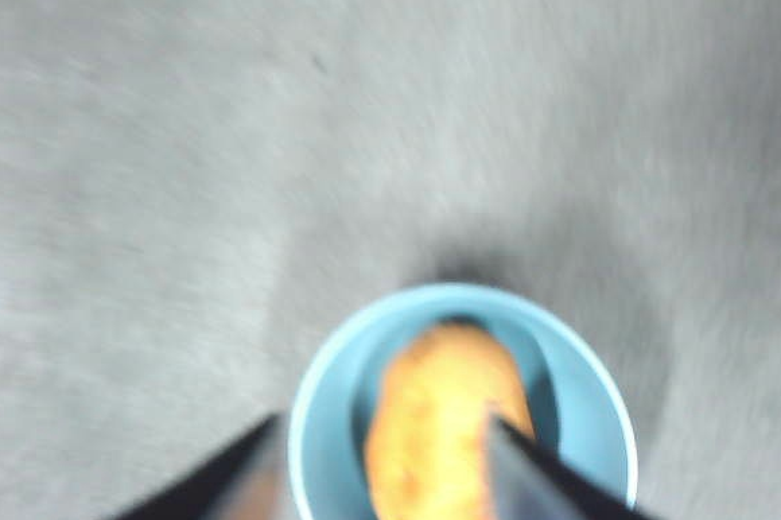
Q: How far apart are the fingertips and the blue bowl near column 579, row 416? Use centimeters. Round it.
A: 12
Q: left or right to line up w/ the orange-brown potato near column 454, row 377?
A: right
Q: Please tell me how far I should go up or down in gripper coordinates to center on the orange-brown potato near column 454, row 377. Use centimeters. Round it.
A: 3 down
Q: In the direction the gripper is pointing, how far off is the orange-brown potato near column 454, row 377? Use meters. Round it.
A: 0.07
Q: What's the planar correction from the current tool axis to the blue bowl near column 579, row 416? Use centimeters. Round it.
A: 7 right; 5 down
